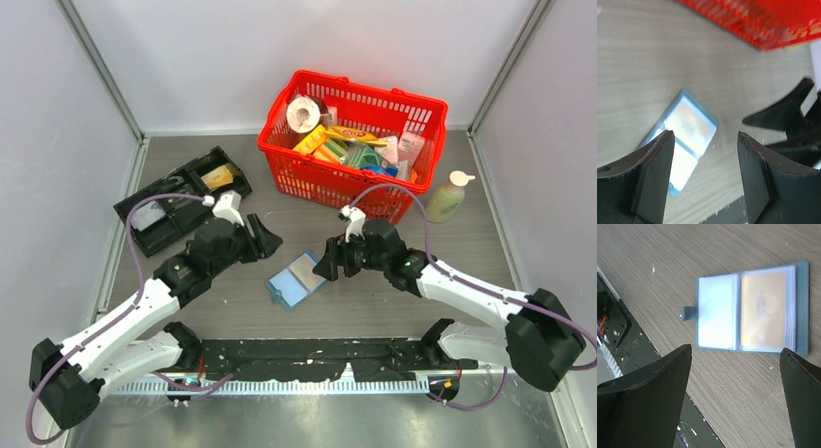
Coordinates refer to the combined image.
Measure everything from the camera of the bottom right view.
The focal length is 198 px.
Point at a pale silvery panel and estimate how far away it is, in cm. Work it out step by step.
Pixel: (717, 312)
Edge pixels: (715, 348), (718, 276)
Apparent size = √((718 − 715)² + (348 − 276)²) = 72 px
Actual size ≈ 9.6 cm
Distance = focal length × actual size ÷ apparent size = 198 × 9.6 ÷ 72 = 26.4 cm
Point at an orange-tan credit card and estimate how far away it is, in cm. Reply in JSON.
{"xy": [763, 309], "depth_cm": 22.9}
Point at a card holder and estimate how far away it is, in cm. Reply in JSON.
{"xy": [747, 313], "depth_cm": 24.0}
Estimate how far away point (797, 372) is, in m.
0.104
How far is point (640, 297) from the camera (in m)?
0.367
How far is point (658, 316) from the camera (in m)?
0.338
